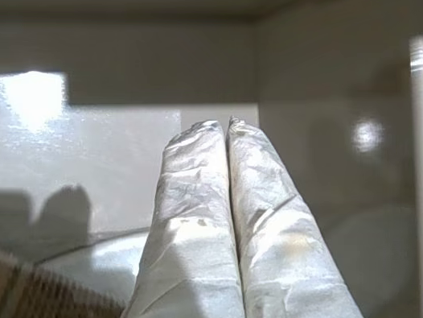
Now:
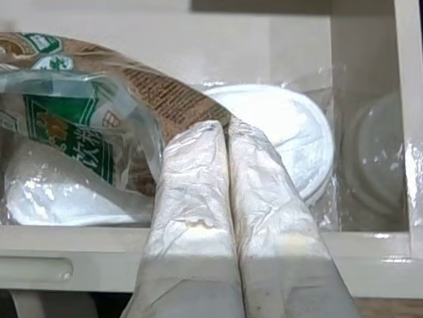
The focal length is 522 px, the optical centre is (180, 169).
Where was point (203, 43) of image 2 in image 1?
[92, 156]
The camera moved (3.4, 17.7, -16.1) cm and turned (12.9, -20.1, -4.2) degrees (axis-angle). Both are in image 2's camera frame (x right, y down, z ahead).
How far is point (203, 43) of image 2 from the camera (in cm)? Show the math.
Match in image 1: (92, 156)
Lens distortion: small
Without the rotation = (92, 156) rotated by (-12.9, 20.1, 4.2) degrees = (275, 277)
Disparity in y = 277 - 43 = 234 px
Pixels from centre = 277 - 169 = 108 px
Depth = (focal length × move down - pixels from centre × move ahead) / disparity = (522 × 17.7 - 108 × (-16.1)) / 234 = (9239.4 - (-1738.8)) / 234 = 10978.2 / 234 = 46.9 cm
